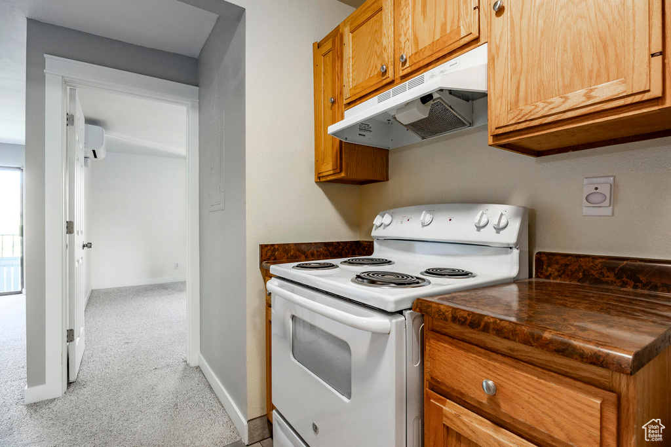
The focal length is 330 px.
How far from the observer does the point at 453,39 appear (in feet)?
3.65

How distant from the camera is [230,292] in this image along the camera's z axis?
1897mm

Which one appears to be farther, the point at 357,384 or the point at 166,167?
the point at 166,167

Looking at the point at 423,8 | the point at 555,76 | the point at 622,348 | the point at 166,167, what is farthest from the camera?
the point at 166,167

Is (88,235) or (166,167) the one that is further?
(166,167)

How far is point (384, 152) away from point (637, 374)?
58.9 inches

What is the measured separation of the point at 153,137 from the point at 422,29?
455cm

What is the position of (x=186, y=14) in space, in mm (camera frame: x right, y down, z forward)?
(-927, -1300, 2082)

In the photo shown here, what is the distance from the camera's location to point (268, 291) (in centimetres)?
156

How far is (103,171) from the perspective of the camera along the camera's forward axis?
5.48 meters

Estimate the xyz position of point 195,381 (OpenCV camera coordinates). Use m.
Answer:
(-0.97, 1.10, 2.33)

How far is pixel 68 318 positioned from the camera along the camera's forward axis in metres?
2.27

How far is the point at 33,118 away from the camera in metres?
2.09

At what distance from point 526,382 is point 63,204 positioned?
267 centimetres

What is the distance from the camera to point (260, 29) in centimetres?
170

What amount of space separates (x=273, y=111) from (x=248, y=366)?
4.27 feet

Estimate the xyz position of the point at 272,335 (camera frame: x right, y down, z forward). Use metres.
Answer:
(-0.27, 0.48, 1.43)

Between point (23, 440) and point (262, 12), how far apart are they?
249 cm

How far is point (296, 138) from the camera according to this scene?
1.82 m

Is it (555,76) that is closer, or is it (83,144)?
(555,76)

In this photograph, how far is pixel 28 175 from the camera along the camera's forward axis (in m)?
2.09

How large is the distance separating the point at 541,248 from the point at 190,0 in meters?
1.93

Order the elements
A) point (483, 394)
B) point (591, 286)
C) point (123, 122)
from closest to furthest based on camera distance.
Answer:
point (483, 394), point (591, 286), point (123, 122)
